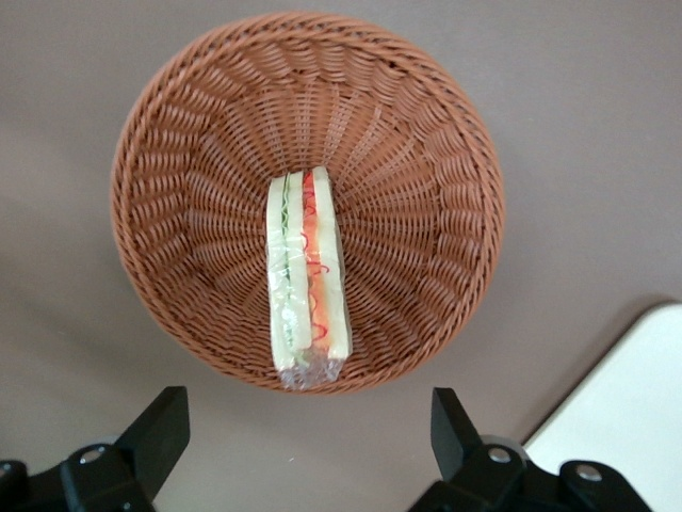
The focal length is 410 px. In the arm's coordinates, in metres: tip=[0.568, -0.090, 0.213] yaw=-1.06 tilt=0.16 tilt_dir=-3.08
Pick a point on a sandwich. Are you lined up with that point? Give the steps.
Sandwich: at (305, 284)
Spot straight below the gripper: (337, 284)
Gap right in the image ~ -0.021 m
Gap up in the image ~ 0.001 m
Image right, in the arm's axes = (cos(yaw), sin(yaw)) = (cos(-1.06), sin(-1.06)) = (0.489, -0.872)
Image up, in the arm's axes = (-sin(yaw), cos(yaw)) = (0.872, 0.489)
Move = gap right * image right + gap up * image up = -0.021 * (0.489, -0.872) + 0.001 * (0.872, 0.489) = (-0.009, 0.019) m
Target = tip + move = (0.568, -0.090) + (-0.009, 0.019) = (0.559, -0.071) m
Length of the move = sqrt((-0.009)**2 + 0.019**2) = 0.021 m
Lined up (within 0.02 m)? 0.021 >= 0.02, so no
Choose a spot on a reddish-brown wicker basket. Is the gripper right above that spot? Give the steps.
Reddish-brown wicker basket: at (426, 160)
Spot straight below the gripper: (337, 284)
Gap right in the image ~ 0.067 m
Gap up in the image ~ 0.076 m
Image right, in the arm's axes = (cos(yaw), sin(yaw)) = (cos(-1.06), sin(-1.06)) = (0.489, -0.872)
Image up, in the arm's axes = (-sin(yaw), cos(yaw)) = (0.872, 0.489)
Move = gap right * image right + gap up * image up = 0.067 * (0.489, -0.872) + 0.076 * (0.872, 0.489) = (0.099, -0.021) m
Target = tip + move = (0.568, -0.090) + (0.099, -0.021) = (0.667, -0.111) m
Length of the move = sqrt(0.099**2 + (-0.021)**2) = 0.101 m
Lined up (within 0.02 m)? 0.101 >= 0.02, so no
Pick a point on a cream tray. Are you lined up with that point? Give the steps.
Cream tray: at (629, 426)
Spot straight below the gripper: (337, 284)
Gap right in the image ~ 0.284 m
Gap up in the image ~ -0.186 m
Image right, in the arm's axes = (cos(yaw), sin(yaw)) = (cos(-1.06), sin(-1.06)) = (0.489, -0.872)
Image up, in the arm's axes = (-sin(yaw), cos(yaw)) = (0.872, 0.489)
Move = gap right * image right + gap up * image up = 0.284 * (0.489, -0.872) + (-0.186) * (0.872, 0.489) = (-0.023, -0.339) m
Target = tip + move = (0.568, -0.090) + (-0.023, -0.339) = (0.545, -0.429) m
Length of the move = sqrt((-0.023)**2 + (-0.339)**2) = 0.340 m
Lined up (within 0.02 m)? 0.340 >= 0.02, so no
